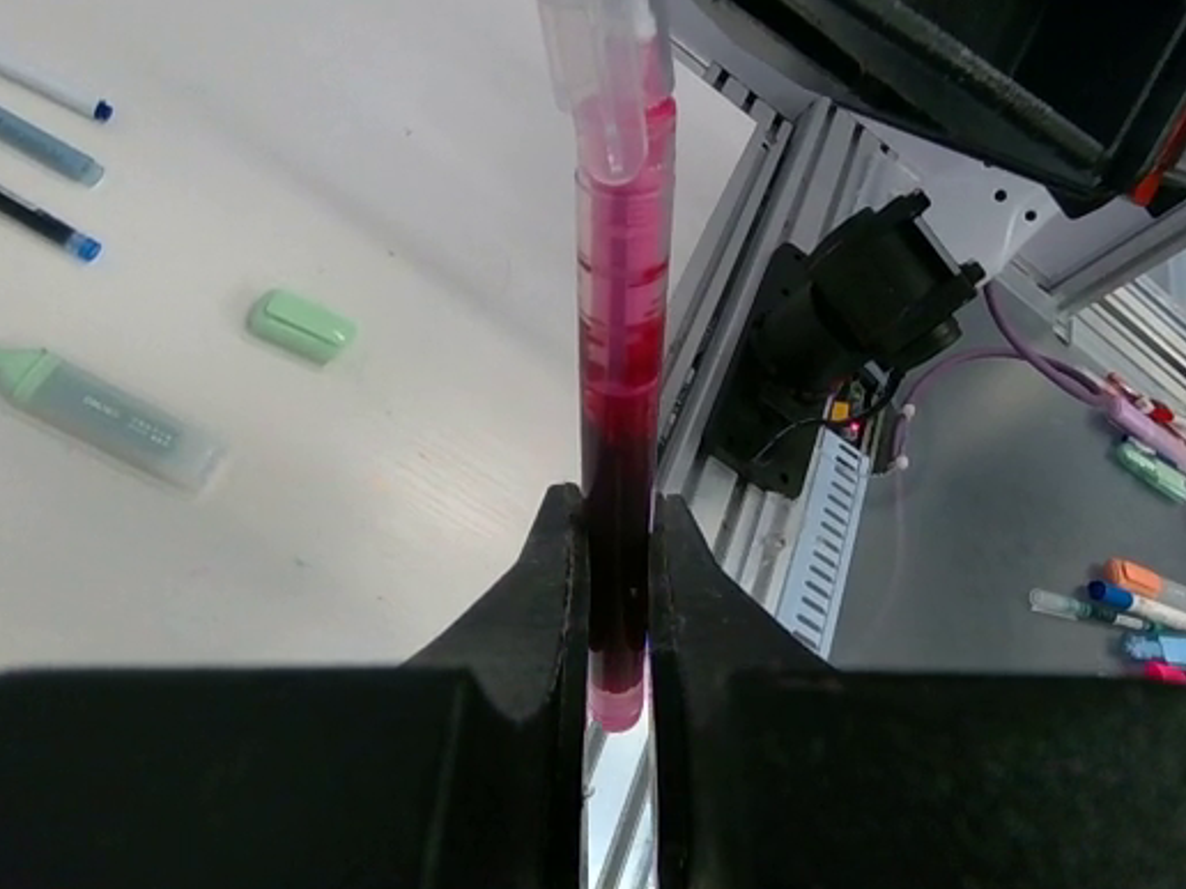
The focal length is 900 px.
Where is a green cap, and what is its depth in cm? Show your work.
Pixel: (299, 327)
Edge pixels: (254, 306), (346, 348)
Size in the image = sqrt((346 - 254)^2 + (348 - 306)^2) = 101 px
Physical size ≈ 4.5 cm
Distance from the camera = focal length * physical size / size in the image = 900 * 4.5 / 101 = 40.1 cm
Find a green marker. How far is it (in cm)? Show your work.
Pixel: (99, 421)
Edge pixels: (77, 437), (104, 381)
Size in the image = sqrt((104 - 77)^2 + (437 - 381)^2) = 62 px
Physical size ≈ 2.4 cm
Distance from the camera = focal length * physical size / size in the image = 900 * 2.4 / 62 = 34.8 cm
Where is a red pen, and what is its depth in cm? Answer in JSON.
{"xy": [619, 322], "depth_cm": 9.7}
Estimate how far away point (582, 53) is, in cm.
7.7
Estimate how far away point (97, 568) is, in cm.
34.2
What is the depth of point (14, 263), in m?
0.38
